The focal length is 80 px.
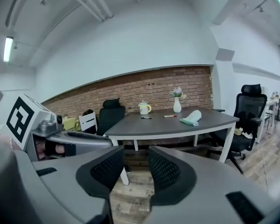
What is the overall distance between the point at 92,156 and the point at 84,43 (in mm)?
2064

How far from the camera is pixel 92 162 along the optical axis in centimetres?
5.9

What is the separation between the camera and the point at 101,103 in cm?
143.8

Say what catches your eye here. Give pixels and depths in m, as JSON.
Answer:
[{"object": "pouch", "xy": [193, 117], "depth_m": 0.615}, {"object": "red pen", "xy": [169, 116], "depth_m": 0.873}]

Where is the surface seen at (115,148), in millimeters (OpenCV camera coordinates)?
(-32, 50, 100)

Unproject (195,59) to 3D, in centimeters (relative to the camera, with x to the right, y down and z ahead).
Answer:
(88.2, -79.2, 95.9)

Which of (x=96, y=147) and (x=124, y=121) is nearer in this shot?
(x=96, y=147)

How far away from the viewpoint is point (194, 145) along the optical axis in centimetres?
128.9

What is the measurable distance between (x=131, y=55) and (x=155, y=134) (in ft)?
3.865

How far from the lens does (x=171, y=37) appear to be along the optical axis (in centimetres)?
92.4

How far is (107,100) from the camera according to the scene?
126.1 centimetres

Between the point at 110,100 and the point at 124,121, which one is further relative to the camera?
the point at 110,100

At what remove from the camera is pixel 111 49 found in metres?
1.071

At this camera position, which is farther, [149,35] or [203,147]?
[203,147]

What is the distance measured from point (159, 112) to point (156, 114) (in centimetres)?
9.0

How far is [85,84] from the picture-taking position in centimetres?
127.1

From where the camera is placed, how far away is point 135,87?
1.302 m

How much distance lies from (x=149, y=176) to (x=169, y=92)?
1.257m
